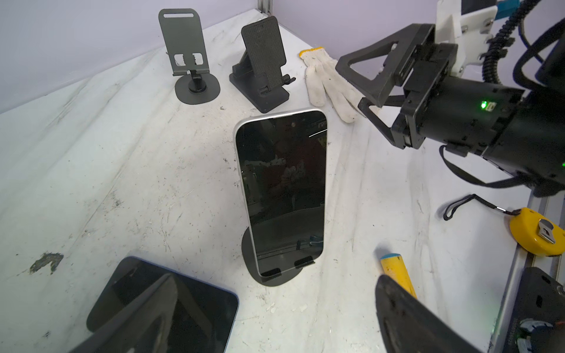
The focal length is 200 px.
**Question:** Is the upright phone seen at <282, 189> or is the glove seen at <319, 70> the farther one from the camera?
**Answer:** The glove.

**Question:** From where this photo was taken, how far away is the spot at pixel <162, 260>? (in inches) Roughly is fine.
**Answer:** About 10 inches.

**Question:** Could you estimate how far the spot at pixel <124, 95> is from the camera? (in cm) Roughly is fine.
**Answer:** About 36 centimeters.

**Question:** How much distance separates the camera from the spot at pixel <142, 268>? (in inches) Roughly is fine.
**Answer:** About 9 inches.

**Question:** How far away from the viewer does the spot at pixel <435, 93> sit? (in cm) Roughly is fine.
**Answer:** About 18 centimeters.

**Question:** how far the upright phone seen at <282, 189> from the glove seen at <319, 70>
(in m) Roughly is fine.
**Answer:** About 0.36 meters.

